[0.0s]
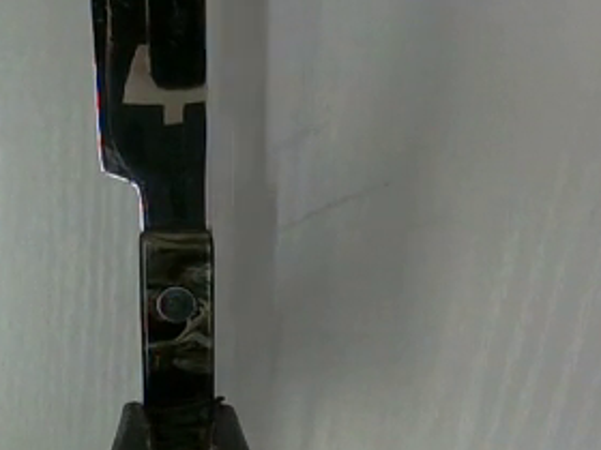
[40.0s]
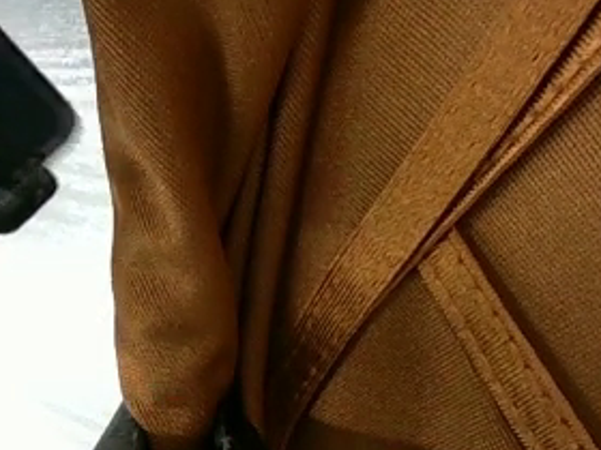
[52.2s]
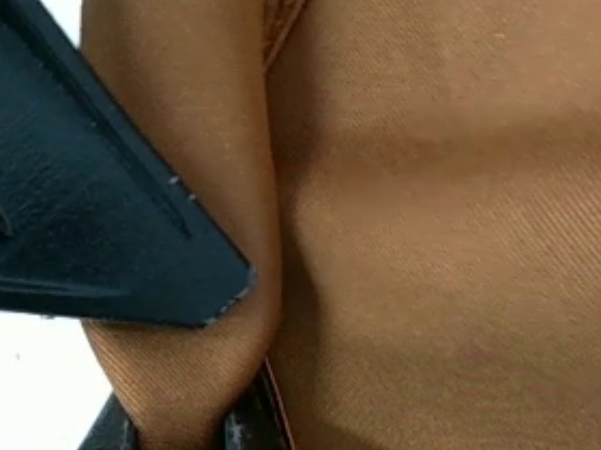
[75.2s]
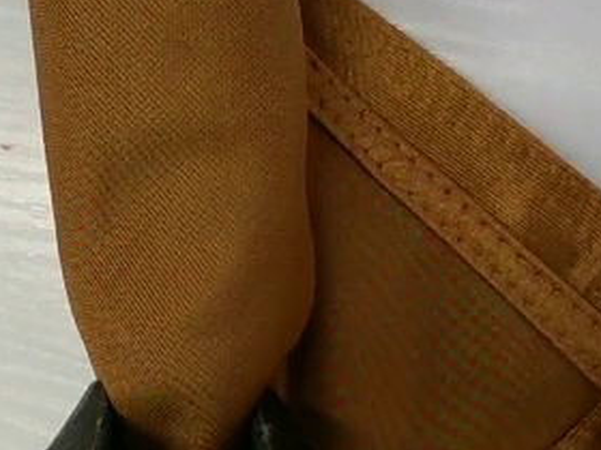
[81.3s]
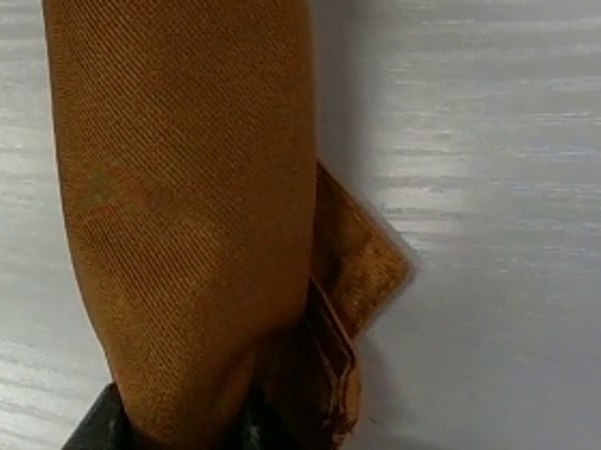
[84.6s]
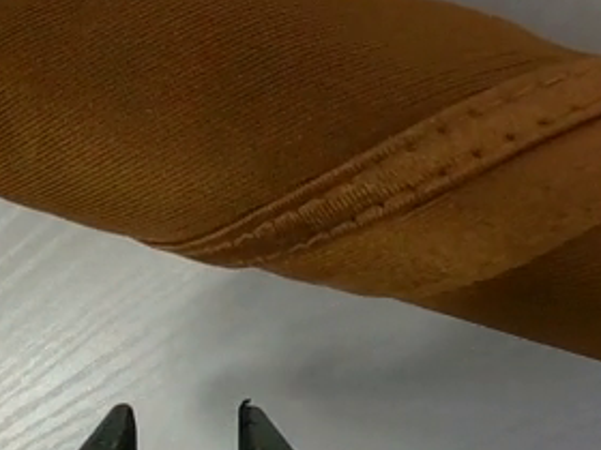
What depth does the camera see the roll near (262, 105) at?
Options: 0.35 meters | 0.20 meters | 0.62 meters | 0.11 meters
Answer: 0.11 meters
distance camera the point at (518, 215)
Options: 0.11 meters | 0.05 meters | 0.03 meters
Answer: 0.11 meters
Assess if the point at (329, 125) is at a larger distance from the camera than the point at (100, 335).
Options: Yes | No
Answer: No
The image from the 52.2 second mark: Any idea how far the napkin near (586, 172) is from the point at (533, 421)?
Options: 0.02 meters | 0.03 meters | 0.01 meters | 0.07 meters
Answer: 0.03 meters
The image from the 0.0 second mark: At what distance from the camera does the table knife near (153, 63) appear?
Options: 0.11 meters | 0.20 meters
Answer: 0.11 meters
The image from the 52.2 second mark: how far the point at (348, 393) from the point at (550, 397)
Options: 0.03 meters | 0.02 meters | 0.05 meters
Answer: 0.03 meters
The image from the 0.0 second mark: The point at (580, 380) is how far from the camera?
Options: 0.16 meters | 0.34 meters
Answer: 0.16 meters
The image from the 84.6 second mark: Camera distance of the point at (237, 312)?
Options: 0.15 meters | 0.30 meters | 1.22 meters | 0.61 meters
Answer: 0.15 meters
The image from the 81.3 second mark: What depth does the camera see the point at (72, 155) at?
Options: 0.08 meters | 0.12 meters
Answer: 0.12 meters
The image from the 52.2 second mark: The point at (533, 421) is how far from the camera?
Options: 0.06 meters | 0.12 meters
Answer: 0.12 meters
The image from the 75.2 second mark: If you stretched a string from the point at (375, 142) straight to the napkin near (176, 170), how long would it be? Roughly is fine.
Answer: 0.03 meters
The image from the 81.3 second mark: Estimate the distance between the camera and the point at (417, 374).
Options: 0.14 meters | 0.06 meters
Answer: 0.14 meters
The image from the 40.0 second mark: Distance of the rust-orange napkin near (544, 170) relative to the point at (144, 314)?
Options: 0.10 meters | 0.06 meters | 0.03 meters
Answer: 0.06 meters
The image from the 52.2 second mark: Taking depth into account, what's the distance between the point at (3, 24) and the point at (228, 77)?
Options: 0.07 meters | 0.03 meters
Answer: 0.03 meters
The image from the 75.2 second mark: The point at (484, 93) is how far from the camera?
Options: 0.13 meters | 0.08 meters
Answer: 0.13 meters
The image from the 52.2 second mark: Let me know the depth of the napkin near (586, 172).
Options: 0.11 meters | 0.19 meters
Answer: 0.11 meters
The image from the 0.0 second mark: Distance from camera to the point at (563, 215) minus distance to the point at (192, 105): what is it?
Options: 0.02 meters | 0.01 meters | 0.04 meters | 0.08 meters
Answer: 0.04 meters
